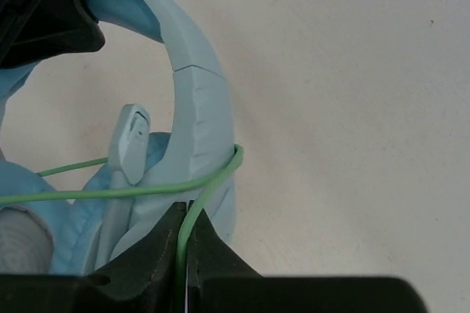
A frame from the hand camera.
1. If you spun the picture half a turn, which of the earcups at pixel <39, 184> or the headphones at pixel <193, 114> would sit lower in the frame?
the headphones
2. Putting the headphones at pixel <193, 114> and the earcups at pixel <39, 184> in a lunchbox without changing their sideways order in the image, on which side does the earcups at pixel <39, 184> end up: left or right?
left
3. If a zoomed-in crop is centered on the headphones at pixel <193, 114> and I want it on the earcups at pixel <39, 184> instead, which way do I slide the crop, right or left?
left
